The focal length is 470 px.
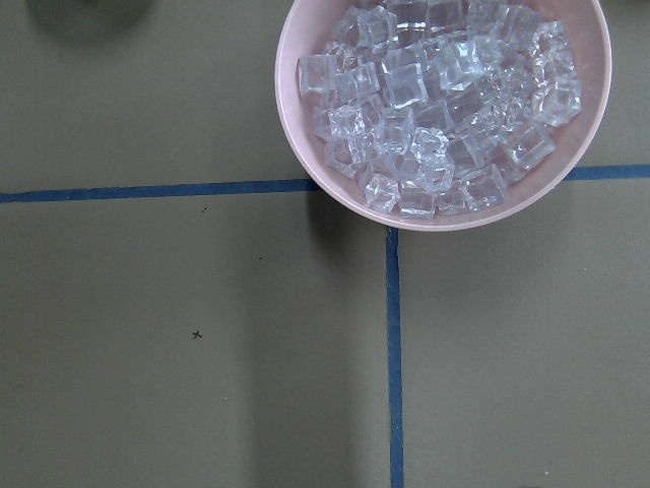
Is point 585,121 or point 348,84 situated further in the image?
point 348,84

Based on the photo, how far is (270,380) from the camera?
0.393 metres

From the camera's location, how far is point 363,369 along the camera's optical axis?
1.254 feet

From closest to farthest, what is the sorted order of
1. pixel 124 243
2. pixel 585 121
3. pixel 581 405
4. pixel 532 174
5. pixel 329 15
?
pixel 585 121 < pixel 532 174 < pixel 329 15 < pixel 581 405 < pixel 124 243

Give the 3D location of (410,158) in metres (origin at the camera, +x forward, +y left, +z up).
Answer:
(0.323, -0.058, 0.058)

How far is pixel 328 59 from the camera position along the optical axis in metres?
0.335

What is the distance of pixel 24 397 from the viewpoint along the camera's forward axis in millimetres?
424

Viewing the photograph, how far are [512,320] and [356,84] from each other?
0.216 metres

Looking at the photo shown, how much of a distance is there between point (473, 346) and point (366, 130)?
0.188 meters

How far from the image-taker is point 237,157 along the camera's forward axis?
407 mm

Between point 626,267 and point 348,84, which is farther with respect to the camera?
point 626,267

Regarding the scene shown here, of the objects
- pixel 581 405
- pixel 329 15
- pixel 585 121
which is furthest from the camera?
pixel 581 405

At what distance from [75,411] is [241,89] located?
319 mm

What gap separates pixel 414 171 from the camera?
0.324 metres

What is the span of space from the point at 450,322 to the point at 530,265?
7.7cm

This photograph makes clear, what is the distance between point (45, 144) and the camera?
0.434 meters

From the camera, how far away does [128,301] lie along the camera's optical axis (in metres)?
0.415

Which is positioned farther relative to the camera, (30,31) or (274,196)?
(30,31)

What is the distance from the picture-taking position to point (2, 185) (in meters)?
0.438

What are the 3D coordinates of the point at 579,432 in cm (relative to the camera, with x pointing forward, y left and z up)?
(35.7, -19.3, -14.5)

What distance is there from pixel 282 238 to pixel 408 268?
0.108 meters

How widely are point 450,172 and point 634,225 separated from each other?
16.0 cm

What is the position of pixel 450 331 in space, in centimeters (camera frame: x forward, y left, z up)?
(37.4, -9.9, -7.1)
